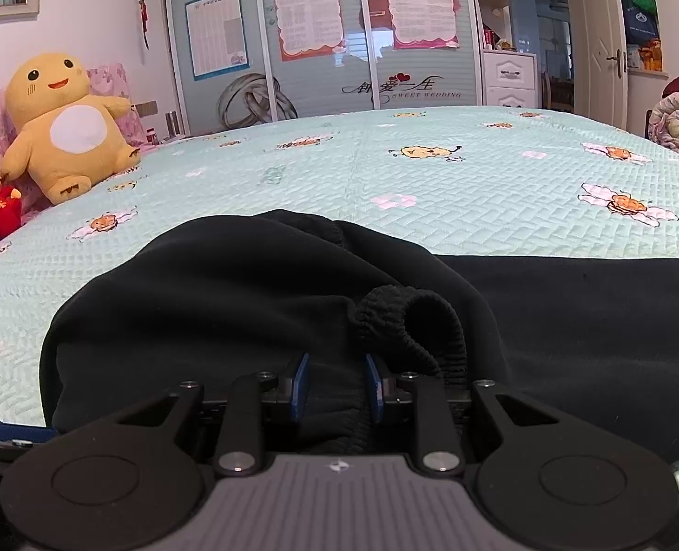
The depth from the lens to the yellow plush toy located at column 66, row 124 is 774 millimetres.
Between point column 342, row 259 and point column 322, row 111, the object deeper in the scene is point column 322, row 111.
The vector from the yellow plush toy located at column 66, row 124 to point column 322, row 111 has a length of 1593 millimetres.
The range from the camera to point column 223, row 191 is 499 millimetres.
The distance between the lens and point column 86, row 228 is 479 millimetres.
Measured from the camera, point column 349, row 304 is 147 millimetres away.
